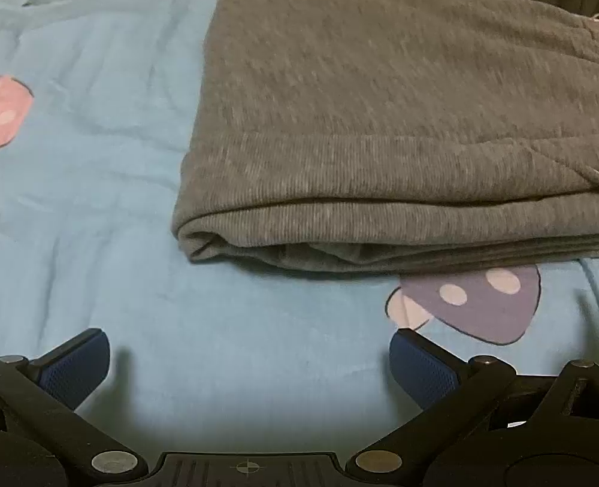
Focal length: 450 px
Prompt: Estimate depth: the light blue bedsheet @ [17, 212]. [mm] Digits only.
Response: 199

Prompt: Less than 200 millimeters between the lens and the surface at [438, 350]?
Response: yes

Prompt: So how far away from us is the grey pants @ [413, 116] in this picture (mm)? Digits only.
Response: 208

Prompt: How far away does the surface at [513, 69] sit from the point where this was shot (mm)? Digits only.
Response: 238

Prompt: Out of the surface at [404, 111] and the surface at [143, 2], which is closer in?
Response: surface at [404, 111]

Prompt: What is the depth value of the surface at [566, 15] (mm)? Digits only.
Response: 276

